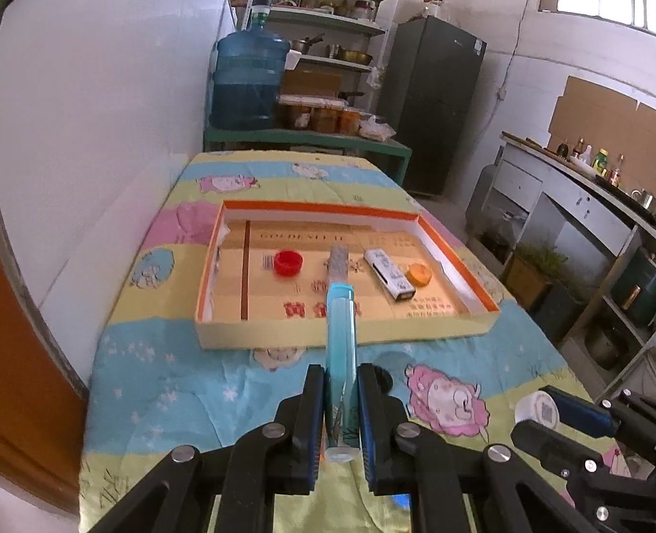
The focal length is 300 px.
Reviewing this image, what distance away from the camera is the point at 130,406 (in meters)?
0.16

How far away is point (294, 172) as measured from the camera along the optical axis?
24.72 inches

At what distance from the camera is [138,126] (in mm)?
300

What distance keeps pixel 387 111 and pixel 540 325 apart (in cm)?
178.3

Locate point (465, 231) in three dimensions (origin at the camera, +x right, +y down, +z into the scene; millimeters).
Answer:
(964, -267, 1923)

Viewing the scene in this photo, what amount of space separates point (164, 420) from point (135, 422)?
0.02 metres

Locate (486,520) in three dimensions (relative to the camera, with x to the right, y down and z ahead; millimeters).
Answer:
(38, 61, 44)

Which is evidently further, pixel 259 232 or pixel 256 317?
pixel 259 232

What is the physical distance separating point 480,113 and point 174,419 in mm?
2622

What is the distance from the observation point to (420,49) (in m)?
1.57

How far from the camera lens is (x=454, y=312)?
314 millimetres

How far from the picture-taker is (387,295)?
1.042 feet

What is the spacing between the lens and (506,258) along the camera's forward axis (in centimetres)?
138.3

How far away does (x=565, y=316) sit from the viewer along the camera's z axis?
974mm

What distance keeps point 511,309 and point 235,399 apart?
353 mm

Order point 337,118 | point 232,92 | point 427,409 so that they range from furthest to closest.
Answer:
point 337,118
point 232,92
point 427,409

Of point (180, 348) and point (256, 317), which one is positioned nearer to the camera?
point (180, 348)

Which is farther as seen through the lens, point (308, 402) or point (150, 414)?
point (150, 414)

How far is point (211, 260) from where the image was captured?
0.929 feet

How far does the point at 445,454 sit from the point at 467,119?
2677 mm

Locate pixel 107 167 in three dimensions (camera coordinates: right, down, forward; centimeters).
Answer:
(-22.5, -10.7, 22.8)

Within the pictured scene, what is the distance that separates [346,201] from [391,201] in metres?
0.11

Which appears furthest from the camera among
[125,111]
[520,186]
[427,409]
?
[520,186]
